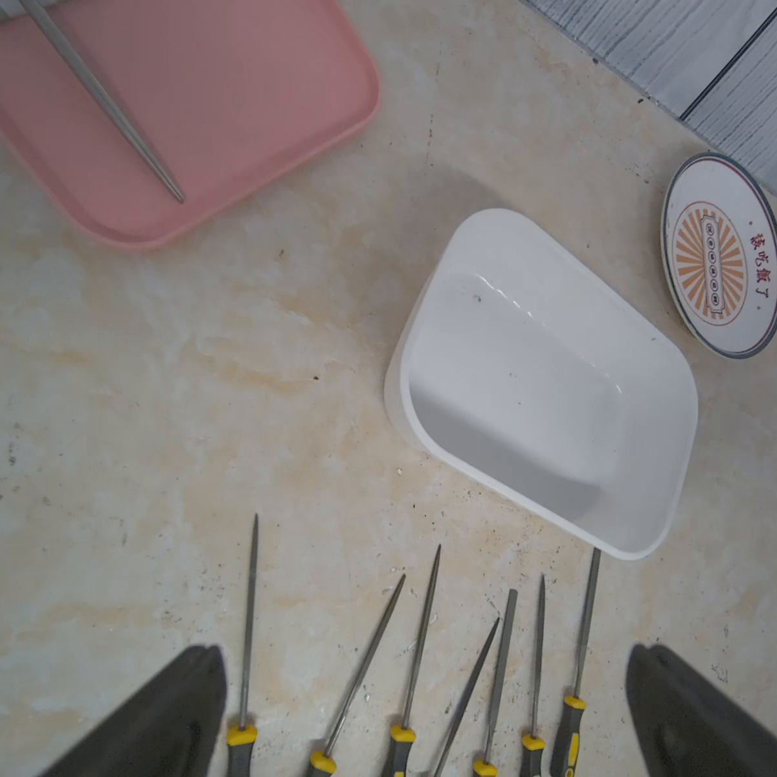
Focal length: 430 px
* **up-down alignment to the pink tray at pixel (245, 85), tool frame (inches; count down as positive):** -5.3
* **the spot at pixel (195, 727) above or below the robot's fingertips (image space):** below
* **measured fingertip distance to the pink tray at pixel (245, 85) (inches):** 12.7
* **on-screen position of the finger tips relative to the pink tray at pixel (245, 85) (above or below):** below
